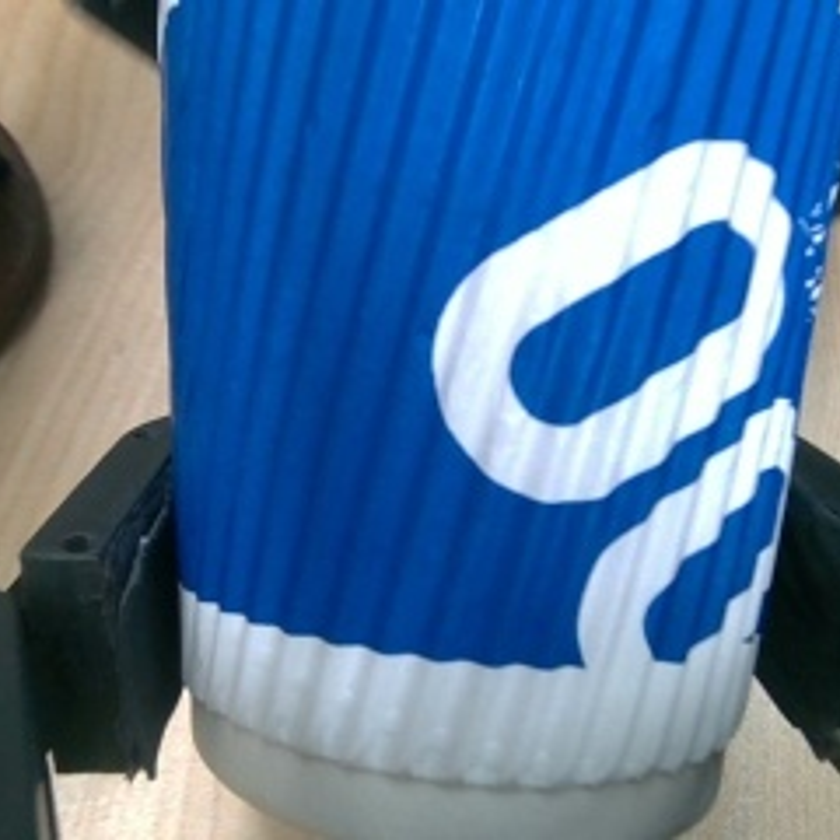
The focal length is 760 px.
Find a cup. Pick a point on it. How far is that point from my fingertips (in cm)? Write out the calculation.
Where the fingertips would meet: at (440, 463), depth ≈ 11.2 cm
Cup: at (502, 190), depth ≈ 4.8 cm
Ahead = object depth - fingertip depth = 4.8 - 11.2 = -6.4 cm
Right of the fingertips ≈ -0.2 cm
Down from the fingertips ≈ -2.1 cm
Distance = √(ahead² + right² + down²) = √((-6.4)² + (-0.2)² + (-2.1)²) = 6.7 cm
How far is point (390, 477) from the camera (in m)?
0.05
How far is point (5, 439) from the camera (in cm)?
17.2
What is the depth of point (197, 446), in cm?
6.3
